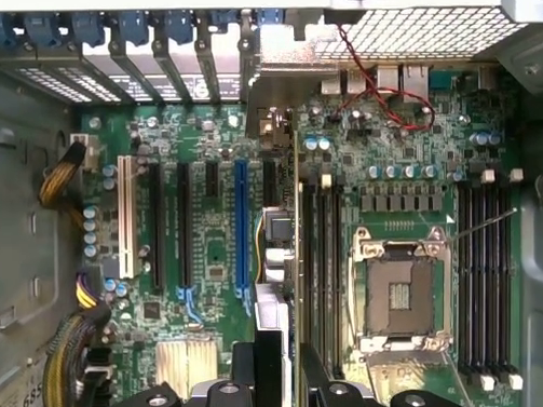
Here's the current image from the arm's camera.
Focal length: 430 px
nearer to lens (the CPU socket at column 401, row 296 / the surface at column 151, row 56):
The surface at column 151, row 56
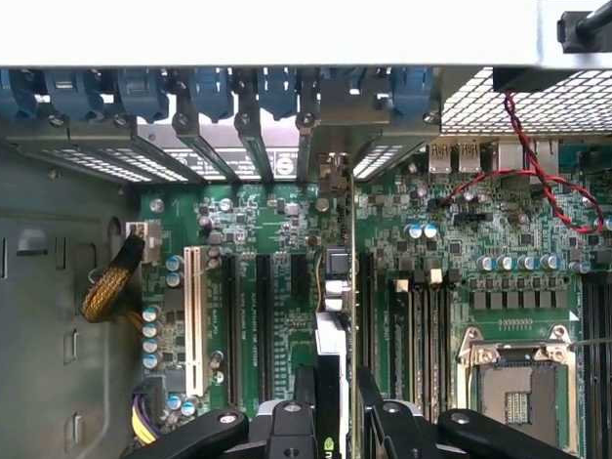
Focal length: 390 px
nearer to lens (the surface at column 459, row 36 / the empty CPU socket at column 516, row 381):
The surface at column 459, row 36
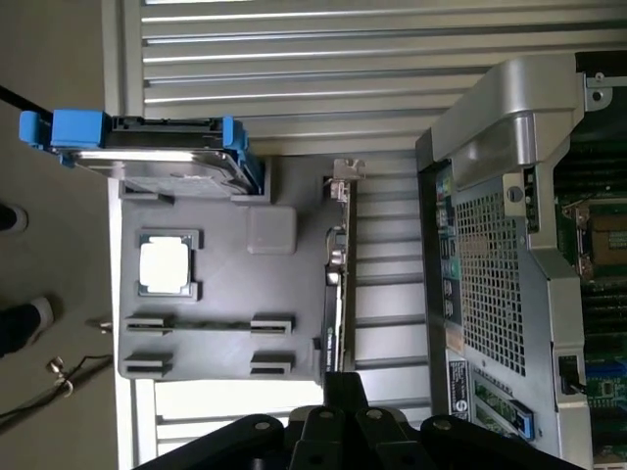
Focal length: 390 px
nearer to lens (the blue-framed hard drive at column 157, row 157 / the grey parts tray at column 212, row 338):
The blue-framed hard drive
